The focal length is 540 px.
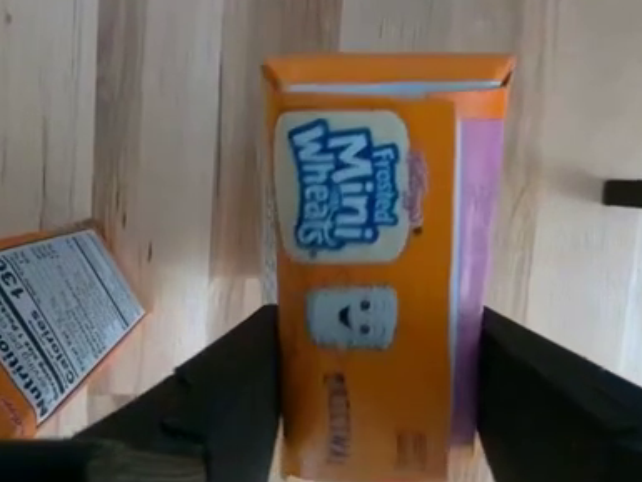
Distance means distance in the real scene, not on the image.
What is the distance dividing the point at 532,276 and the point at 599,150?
0.06 metres

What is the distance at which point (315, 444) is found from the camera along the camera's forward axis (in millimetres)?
93

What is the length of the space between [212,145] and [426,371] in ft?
0.46

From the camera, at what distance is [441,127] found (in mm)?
83

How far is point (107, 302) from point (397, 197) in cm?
12.1

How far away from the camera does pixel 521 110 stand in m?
0.22

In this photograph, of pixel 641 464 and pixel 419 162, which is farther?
pixel 419 162

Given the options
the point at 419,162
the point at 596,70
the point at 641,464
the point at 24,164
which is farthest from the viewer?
the point at 596,70

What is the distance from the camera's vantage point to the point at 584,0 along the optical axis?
0.21 m

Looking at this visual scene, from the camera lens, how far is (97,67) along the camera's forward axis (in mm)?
196

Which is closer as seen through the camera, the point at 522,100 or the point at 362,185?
the point at 362,185

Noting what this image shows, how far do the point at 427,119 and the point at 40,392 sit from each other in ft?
0.30

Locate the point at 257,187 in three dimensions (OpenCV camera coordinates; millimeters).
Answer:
(-24, -21, 209)

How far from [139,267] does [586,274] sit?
18.4 cm

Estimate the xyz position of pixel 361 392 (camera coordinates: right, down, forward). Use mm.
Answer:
(7, 25, 90)

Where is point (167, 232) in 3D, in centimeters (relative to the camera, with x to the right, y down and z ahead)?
(-5.8, -0.3, 20.7)

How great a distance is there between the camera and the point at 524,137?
21.9 centimetres

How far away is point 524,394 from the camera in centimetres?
7.6

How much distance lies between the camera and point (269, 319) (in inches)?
3.84

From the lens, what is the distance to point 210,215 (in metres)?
0.21

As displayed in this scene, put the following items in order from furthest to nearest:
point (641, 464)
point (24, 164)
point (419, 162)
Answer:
point (24, 164)
point (419, 162)
point (641, 464)

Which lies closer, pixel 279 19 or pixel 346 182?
pixel 346 182

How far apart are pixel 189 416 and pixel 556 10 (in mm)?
217
